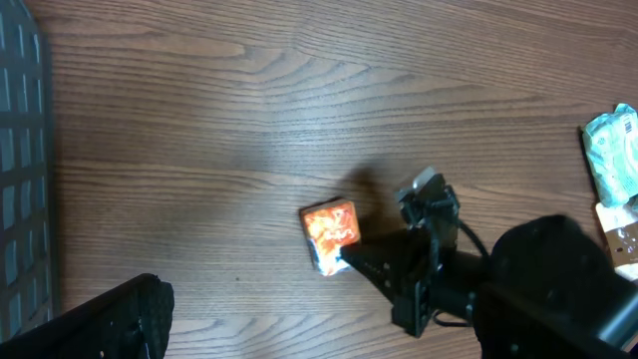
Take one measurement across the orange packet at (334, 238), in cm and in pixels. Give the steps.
Physical size ~ 7.4 cm
Opposite edges: (325, 204), (343, 269)
Size in the image = sqrt((343 - 325)**2 + (269 - 204)**2) = 67 px
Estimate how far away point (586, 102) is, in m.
0.425
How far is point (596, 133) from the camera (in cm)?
41.6
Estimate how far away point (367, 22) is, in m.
0.337
